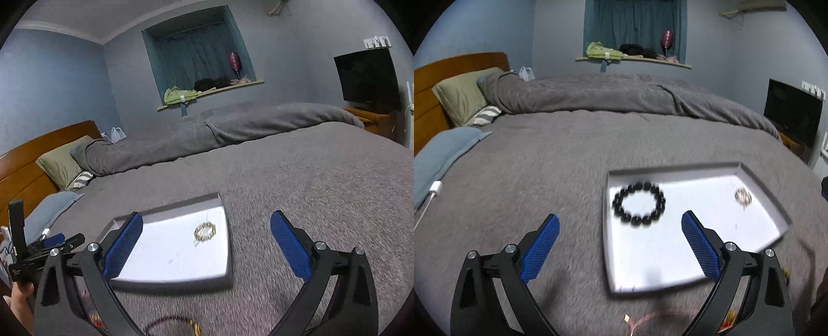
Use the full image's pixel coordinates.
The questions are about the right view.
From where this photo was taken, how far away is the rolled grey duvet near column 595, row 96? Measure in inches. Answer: The depth is 25.7 inches.
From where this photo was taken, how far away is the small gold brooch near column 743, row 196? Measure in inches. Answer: The depth is 9.4 inches.
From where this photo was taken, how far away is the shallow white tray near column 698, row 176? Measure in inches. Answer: The depth is 11.3 inches.
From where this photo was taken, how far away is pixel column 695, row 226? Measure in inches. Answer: The depth is 3.5 inches.
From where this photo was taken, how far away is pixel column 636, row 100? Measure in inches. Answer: The depth is 25.5 inches.
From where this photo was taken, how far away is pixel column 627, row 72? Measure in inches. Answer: The depth is 74.4 inches.
